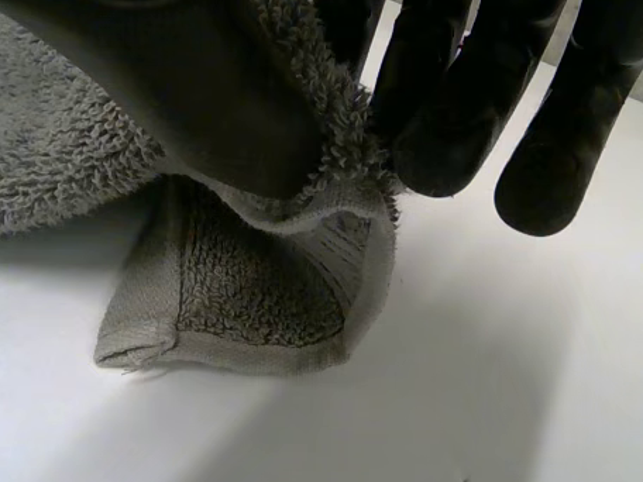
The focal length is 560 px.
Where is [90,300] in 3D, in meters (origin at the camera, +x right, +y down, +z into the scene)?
(-0.059, 0.015, 0.148)

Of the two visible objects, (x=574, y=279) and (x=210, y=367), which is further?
(x=574, y=279)

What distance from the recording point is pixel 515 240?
0.233 metres

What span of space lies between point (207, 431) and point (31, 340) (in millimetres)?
48

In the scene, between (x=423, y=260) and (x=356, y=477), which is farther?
(x=423, y=260)

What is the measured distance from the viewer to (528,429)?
14.9cm

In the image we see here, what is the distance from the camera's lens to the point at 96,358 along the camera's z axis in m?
0.135

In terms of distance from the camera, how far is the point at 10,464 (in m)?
0.115

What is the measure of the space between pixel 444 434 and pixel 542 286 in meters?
0.091

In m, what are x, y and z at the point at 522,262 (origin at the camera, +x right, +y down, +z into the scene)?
(0.081, 0.009, 0.219)

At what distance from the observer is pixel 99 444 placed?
0.121 metres

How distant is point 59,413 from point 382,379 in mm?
79

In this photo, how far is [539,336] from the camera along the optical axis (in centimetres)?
18.3

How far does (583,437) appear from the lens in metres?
0.150

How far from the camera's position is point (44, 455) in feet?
0.384

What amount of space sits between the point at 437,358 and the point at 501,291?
5.0cm

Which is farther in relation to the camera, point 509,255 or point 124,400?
point 509,255

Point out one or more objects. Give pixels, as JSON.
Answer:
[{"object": "towel", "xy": [257, 296]}]
